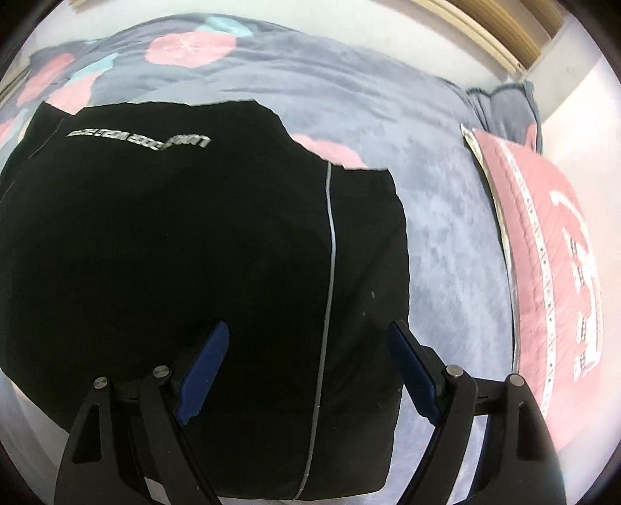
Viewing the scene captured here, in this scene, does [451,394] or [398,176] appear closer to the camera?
[451,394]

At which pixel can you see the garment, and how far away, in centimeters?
(186,252), 13.6 centimeters

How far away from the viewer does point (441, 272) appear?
26.9 centimetres

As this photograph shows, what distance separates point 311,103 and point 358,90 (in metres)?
0.124

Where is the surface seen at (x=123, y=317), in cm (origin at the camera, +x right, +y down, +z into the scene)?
(-11.1, 3.5, 10.6)

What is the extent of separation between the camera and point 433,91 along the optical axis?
1.344 feet

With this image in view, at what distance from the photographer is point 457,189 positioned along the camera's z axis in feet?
1.089

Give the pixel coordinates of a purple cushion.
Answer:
(504,109)

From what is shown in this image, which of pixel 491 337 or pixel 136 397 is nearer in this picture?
pixel 136 397

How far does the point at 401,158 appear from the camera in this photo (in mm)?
312

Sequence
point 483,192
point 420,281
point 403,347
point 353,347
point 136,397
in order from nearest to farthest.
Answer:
1. point 136,397
2. point 403,347
3. point 353,347
4. point 420,281
5. point 483,192

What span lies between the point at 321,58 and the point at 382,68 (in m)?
0.141

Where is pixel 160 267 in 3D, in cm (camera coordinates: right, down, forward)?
(-9.3, 0.6, 12.7)

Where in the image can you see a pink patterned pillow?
(551, 263)

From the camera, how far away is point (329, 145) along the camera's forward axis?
0.281 m

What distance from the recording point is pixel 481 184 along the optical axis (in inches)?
14.24

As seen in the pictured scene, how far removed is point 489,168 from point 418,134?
7.05 inches

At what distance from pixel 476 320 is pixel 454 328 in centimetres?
5.1

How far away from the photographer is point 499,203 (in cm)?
34.8

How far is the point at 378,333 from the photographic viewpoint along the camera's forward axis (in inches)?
6.34
